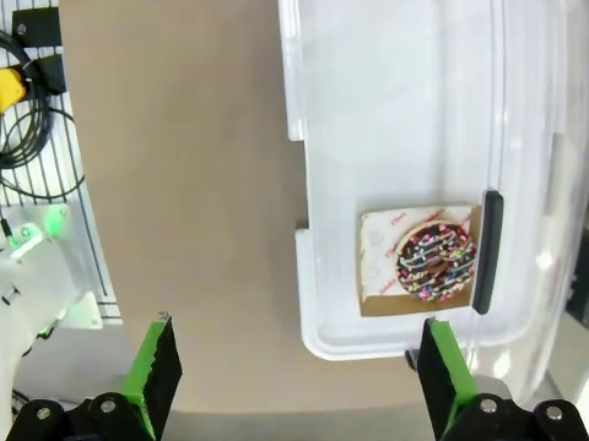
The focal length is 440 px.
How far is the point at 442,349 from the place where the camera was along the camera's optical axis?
0.383ft

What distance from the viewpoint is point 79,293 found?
2.270 feet

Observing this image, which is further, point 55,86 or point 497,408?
point 55,86

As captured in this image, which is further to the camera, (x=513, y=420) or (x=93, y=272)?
(x=93, y=272)

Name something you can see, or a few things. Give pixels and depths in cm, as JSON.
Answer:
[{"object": "paper liner", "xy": [396, 238], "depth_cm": 47.9}, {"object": "sprinkled donut", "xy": [437, 263], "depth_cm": 46.9}]

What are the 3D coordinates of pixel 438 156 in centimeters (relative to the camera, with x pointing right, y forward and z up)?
(15.4, 45.7, 6.8)

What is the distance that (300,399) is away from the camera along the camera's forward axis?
60.4cm

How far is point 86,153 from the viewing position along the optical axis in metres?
0.463

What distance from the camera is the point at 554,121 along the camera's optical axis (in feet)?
1.413

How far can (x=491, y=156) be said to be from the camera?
0.453 metres

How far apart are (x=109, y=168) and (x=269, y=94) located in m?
0.198

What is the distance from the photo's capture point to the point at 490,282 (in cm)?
29.5

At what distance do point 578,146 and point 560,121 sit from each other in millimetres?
35

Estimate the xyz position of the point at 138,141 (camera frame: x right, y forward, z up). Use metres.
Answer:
(-0.170, 0.460, 0.086)

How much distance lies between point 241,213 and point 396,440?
74.20 inches

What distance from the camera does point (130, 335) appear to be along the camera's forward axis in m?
0.563

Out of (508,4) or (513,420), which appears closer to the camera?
(513,420)

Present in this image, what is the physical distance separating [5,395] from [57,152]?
1.199 feet
